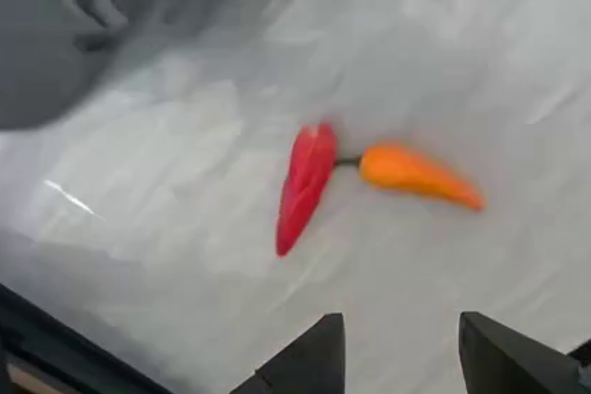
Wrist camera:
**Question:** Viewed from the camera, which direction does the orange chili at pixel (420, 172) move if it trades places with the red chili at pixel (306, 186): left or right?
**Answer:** left

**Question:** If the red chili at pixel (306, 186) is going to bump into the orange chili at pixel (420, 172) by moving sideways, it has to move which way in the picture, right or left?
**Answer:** right

